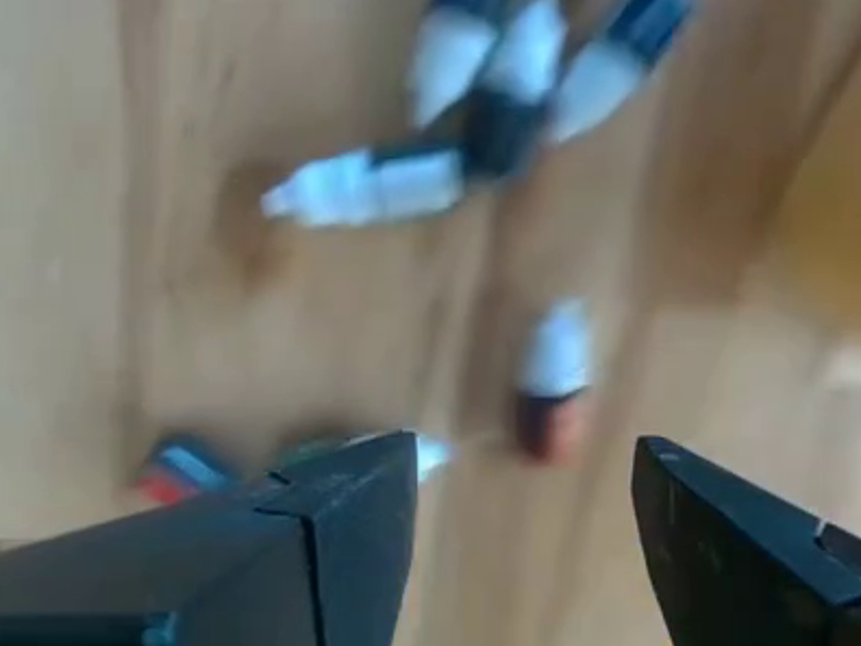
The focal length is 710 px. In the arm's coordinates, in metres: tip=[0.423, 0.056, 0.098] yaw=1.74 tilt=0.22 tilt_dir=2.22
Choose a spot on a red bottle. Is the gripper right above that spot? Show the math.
Red bottle: pixel (553, 403)
Spot straight below the gripper: (433, 321)
Offset right in the image ≈ 0.033 m
Offset up in the image ≈ -0.023 m
Image right, in the arm's axes = (cos(yaw), sin(yaw)) = (cos(1.74), sin(1.74)) = (-0.168, 0.986)
Image up, in the arm's axes = (-sin(yaw), cos(yaw)) = (-0.986, -0.168)
Move = offset right × image right + offset up × image up = 0.033 × (-0.168, 0.986) + (-0.023) × (-0.986, -0.168) = (0.017, 0.036) m
Target = tip + move = (0.423, 0.056) + (0.017, 0.036) = (0.440, 0.092) m
Length of the move = √(0.017² + 0.036²) = 0.040 m
Lined up (within 0.02 m)? 0.040 ≥ 0.02, so no
